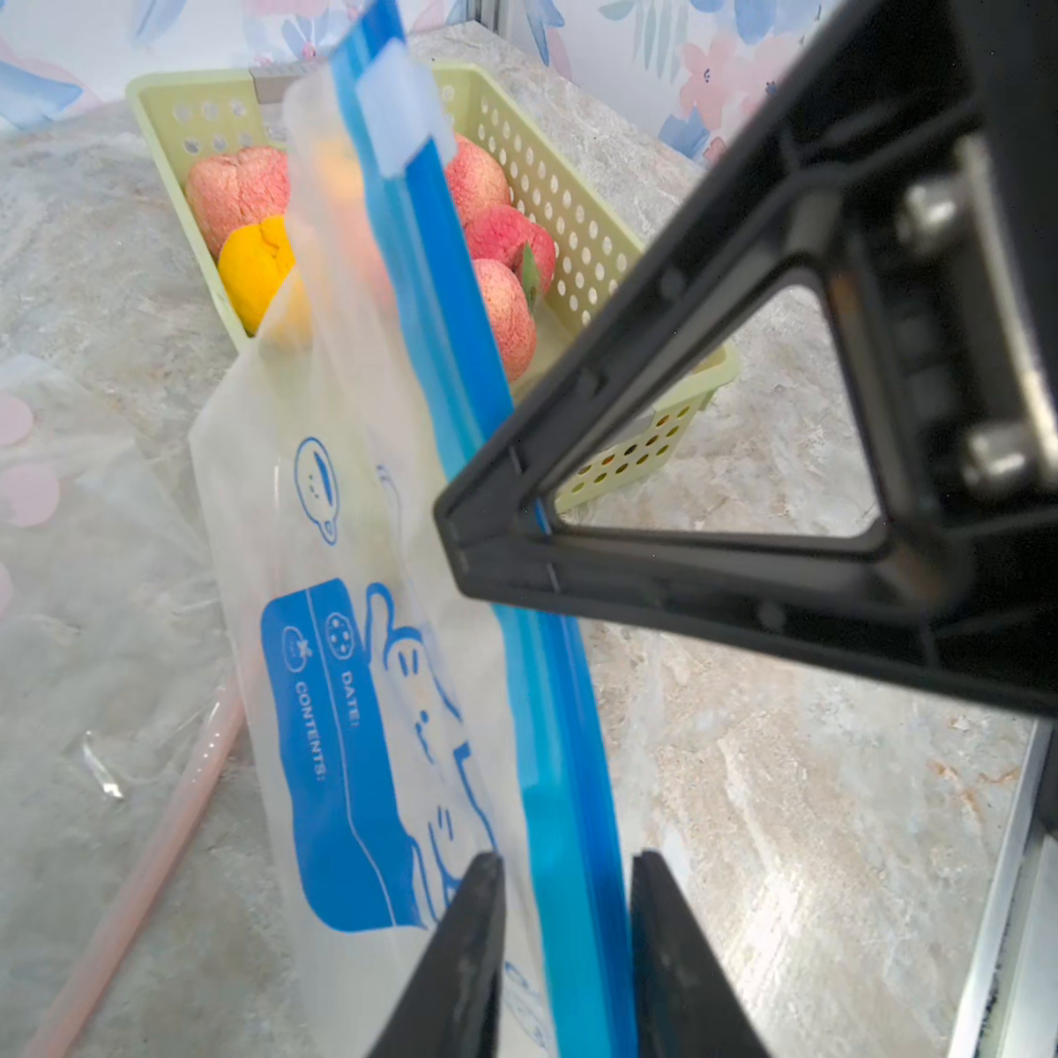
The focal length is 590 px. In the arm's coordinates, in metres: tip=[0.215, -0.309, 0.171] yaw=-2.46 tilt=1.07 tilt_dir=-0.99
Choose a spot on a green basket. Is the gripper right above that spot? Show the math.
Green basket: at (203, 115)
Where the gripper would land: (570, 872)
Offset right in the picture: about -0.193 m
Offset up in the picture: about 0.354 m
Picture right, in the arm's axes = (cos(yaw), sin(yaw)) = (cos(-2.46), sin(-2.46)) = (-0.777, -0.630)
Picture up, in the arm's axes = (-sin(yaw), cos(yaw)) = (0.630, -0.777)
Move = offset right * picture right + offset up * picture up = -0.193 * (-0.777, -0.630) + 0.354 * (0.630, -0.777) = (0.373, -0.153) m
New position = tip + move = (0.215, -0.309) + (0.373, -0.153) = (0.588, -0.462) m
Distance to move = sqrt(0.373^2 + (-0.153)^2) = 0.403 m
Lined up (within 0.02 m)? 0.403 >= 0.02, so no
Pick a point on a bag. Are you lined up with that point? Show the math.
Bag: at (331, 589)
Where the gripper would land: (570, 872)
Offset right in the picture: about -0.057 m
Offset up in the picture: about 0.066 m
Picture right, in the arm's axes = (cos(yaw), sin(yaw)) = (cos(-2.46), sin(-2.46)) = (-0.777, -0.630)
Picture up, in the arm's axes = (-sin(yaw), cos(yaw)) = (0.630, -0.777)
Move = offset right * picture right + offset up * picture up = -0.057 * (-0.777, -0.630) + 0.066 * (0.630, -0.777) = (0.086, -0.015) m
New position = tip + move = (0.215, -0.309) + (0.086, -0.015) = (0.301, -0.324) m
Distance to move = sqrt(0.086^2 + (-0.015)^2) = 0.087 m
Lined up (within 0.02 m)? 0.087 >= 0.02, so no
